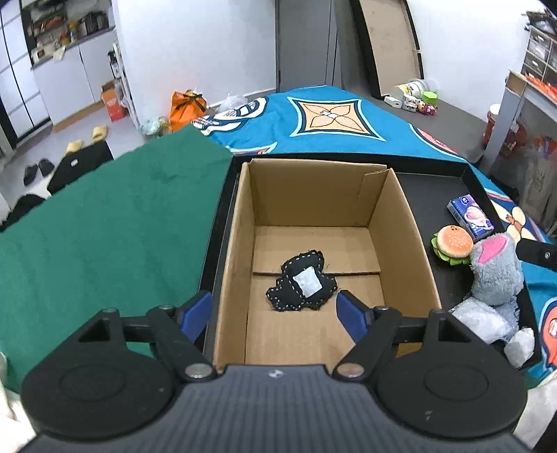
- the green cloth near (104, 226) farther than the blue tissue pack near (469, 216) by: 4.6cm.
- the orange bag near (186, 107) farther than the plush burger near (452, 245) by: 87.4cm.
- the black tray near (431, 187) farther than the open cardboard box near (403, 223) by: 14.0cm.
- camera range to the black stitched soft toy near (301, 285): 24.0cm.
- nearer to lens (the point at (157, 69) / the point at (450, 169)): The point at (450, 169).
- depth reading for the grey plush animal near (494, 275): 19.8cm.
- the point at (410, 79) camera distance: 72.4cm.
- camera-to-point at (395, 302) distance: 21.6cm.
